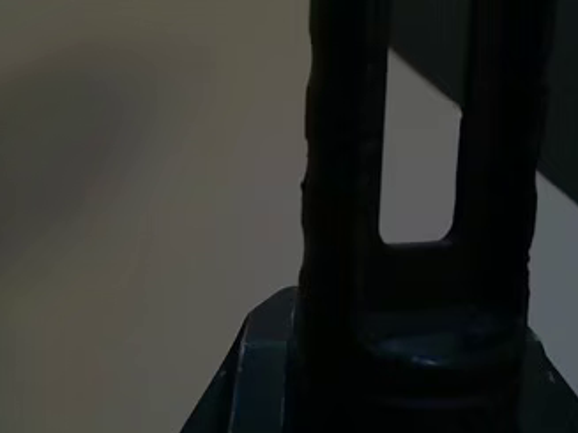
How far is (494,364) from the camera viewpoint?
6.6 cm

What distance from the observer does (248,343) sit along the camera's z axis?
0.082 m

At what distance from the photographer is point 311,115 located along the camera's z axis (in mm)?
64

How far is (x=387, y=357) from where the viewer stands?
0.064 m

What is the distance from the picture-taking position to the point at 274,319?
8.6cm

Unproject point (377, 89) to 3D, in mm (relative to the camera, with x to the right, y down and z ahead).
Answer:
(7, -11, 61)

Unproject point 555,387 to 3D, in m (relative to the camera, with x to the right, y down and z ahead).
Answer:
(0.028, 0.018, 0.076)

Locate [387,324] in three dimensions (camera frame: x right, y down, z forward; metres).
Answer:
(0.009, 0.010, 0.068)

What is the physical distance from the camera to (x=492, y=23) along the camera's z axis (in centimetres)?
6.5

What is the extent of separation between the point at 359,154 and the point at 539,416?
0.034 metres

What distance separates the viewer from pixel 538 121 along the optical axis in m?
0.065

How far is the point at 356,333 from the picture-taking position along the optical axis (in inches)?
2.57

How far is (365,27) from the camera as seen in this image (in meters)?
0.060
